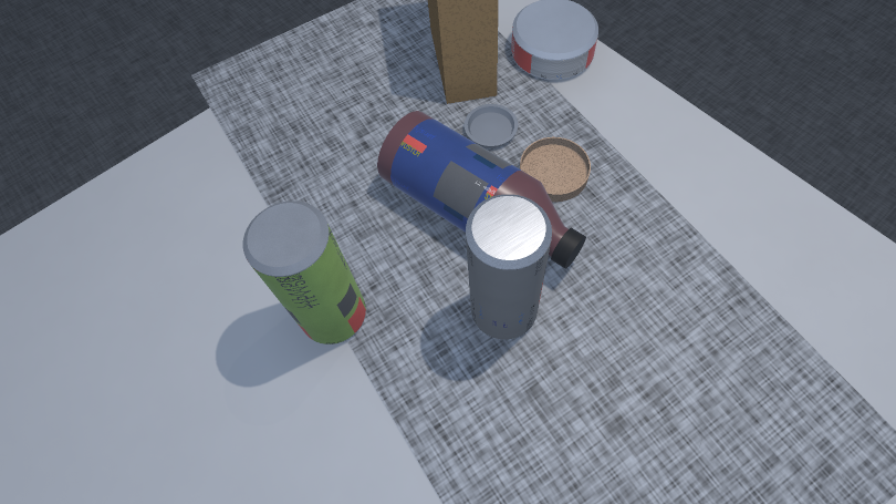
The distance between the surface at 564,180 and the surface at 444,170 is 12.4 cm.
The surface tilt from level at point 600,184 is 0°.
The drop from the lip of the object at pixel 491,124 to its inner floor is 0.6 cm.
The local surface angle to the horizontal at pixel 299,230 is 0°.
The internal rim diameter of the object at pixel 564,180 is 6.1 cm.
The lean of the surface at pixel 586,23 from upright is 90°.
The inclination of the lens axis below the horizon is 62°.
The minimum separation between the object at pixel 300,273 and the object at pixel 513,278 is 8.5 cm.
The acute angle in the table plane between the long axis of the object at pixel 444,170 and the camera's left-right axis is 38°.
